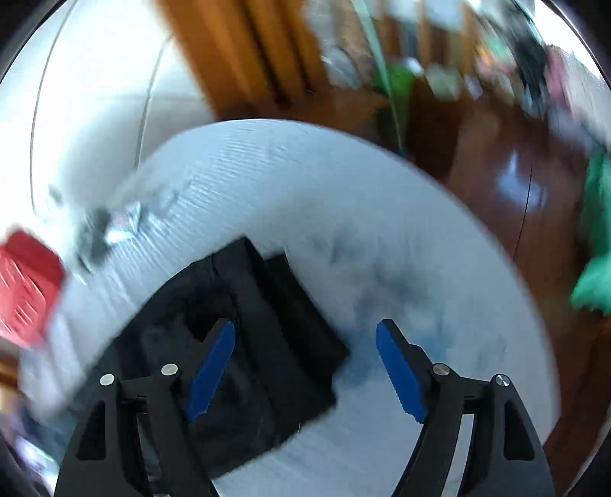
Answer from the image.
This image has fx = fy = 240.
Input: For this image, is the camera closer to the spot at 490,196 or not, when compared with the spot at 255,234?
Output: No.
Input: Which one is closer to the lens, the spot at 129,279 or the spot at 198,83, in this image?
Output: The spot at 129,279.
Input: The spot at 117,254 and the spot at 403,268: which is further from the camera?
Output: The spot at 117,254.
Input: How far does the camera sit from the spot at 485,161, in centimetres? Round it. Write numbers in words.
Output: One hundred thirteen centimetres.
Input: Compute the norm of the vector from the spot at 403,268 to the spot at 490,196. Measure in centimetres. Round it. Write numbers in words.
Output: One hundred thirty-four centimetres.
